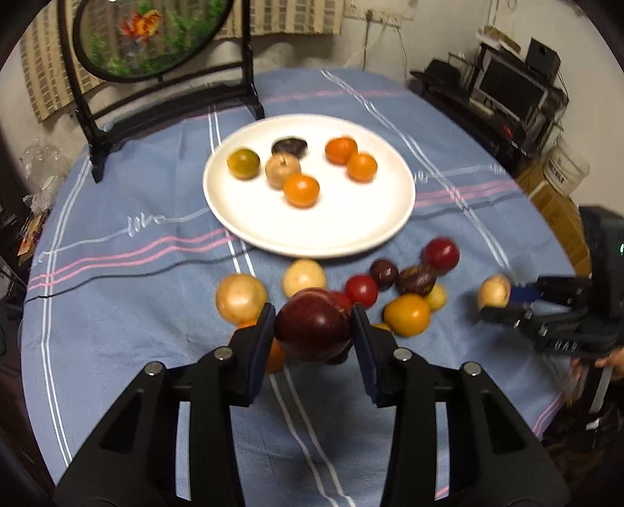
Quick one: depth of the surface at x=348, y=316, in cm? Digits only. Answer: 11.8
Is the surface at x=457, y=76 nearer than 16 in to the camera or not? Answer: Nope.
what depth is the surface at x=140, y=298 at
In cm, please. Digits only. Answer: 19.5
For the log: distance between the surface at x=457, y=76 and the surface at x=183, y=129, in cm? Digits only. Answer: 128.1
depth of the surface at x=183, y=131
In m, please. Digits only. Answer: 0.363
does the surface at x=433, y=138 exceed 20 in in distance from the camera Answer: Nope.
